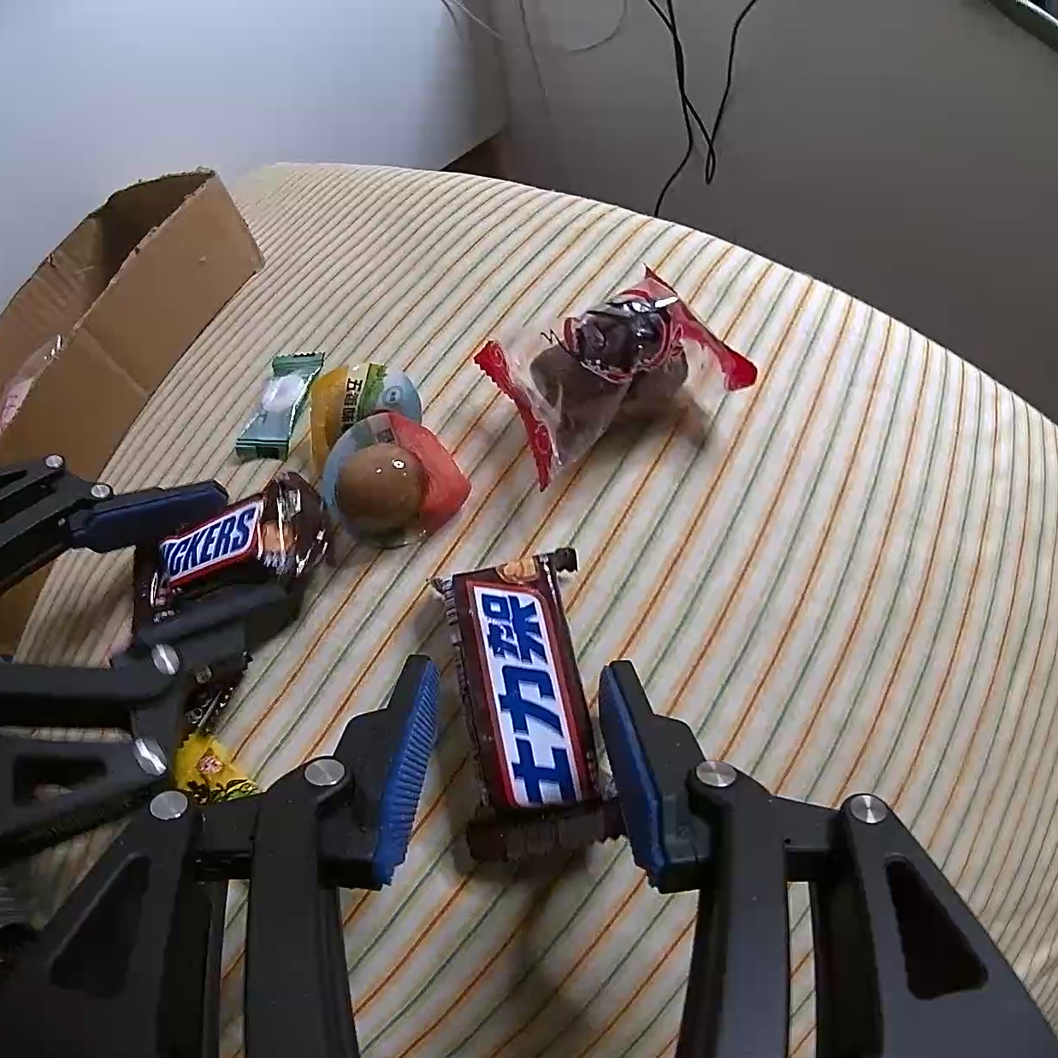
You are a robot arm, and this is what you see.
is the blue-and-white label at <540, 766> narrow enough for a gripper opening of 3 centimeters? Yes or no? yes
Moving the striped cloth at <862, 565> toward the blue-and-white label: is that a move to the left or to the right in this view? left
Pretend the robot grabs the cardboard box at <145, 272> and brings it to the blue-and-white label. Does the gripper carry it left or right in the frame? right
